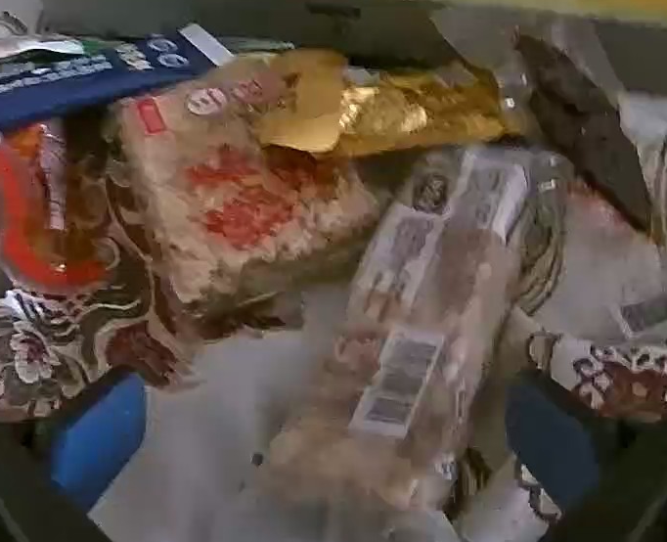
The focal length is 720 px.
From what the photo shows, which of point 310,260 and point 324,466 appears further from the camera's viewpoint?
point 310,260

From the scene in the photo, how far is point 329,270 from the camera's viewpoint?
22.4 cm

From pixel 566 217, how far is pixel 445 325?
70mm

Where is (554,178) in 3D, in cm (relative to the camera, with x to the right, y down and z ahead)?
(7.1, -2.9, 22.5)

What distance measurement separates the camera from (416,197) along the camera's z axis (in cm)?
21.8

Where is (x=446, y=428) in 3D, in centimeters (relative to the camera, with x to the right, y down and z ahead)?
(2.6, 3.6, 16.3)

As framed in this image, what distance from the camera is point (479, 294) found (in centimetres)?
18.5

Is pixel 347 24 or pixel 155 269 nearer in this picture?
pixel 155 269

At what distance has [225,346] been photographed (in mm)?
208

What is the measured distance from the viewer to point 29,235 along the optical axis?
0.736ft

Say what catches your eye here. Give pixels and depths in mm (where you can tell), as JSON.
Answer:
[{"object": "clear bar pack", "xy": [416, 328]}, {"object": "cartoon tray", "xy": [513, 15], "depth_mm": 253}]

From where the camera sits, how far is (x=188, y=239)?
0.717ft

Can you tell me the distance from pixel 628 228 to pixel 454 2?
4.31 inches

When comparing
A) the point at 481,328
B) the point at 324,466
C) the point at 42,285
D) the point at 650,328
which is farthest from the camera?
the point at 42,285

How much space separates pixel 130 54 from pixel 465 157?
14.4 centimetres

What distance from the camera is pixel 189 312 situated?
0.22 meters

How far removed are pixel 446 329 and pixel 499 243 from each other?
3.4 cm

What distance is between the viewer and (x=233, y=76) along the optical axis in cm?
26.7
